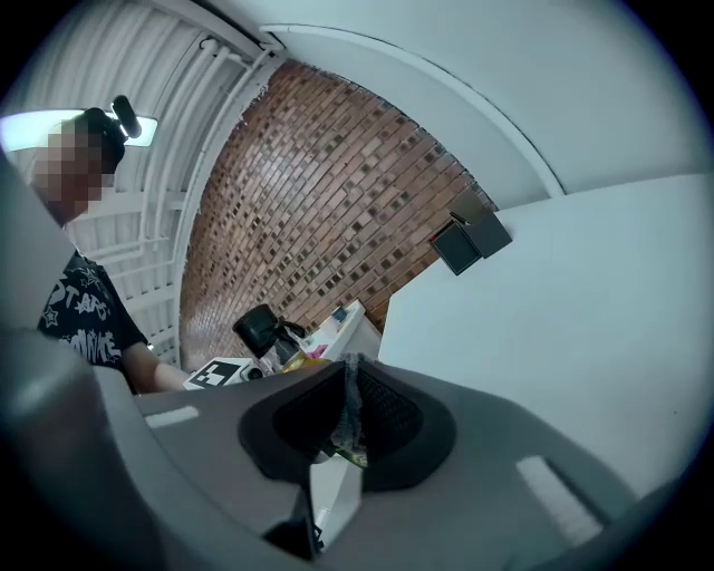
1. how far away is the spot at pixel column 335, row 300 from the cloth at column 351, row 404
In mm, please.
883 mm
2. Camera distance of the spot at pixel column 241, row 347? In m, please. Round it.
1.49 m
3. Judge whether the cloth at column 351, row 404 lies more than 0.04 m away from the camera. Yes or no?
yes
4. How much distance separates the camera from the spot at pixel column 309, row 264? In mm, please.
952 mm
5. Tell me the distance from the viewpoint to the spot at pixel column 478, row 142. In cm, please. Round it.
37 cm
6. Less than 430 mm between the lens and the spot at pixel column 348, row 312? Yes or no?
no
